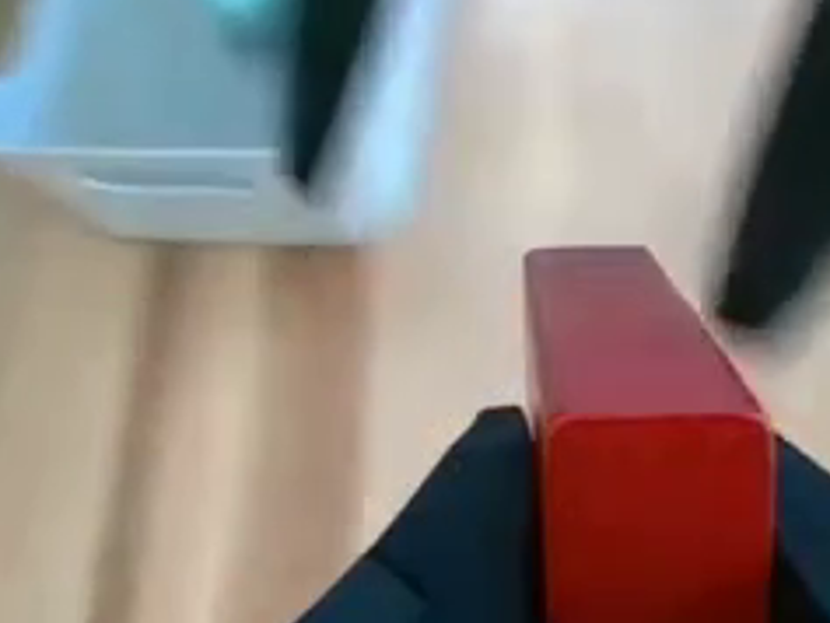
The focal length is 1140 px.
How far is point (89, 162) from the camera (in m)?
0.352
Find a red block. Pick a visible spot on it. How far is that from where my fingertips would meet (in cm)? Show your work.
Where the fingertips would meet: pixel (608, 452), depth ~ 10.9 cm
Red block: pixel (642, 404), depth ~ 7.7 cm
Ahead = object depth - fingertip depth = 7.7 - 10.9 = -3.2 cm
Right of the fingertips ~ -0.1 cm
Down from the fingertips ~ -0.9 cm
Total distance = sqrt(ahead**2 + right**2 + down**2) = sqrt((-3.2)**2 + (-0.1)**2 + (-0.9)**2) = 3.3 cm
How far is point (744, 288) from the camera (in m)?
0.112
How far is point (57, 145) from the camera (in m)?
0.416
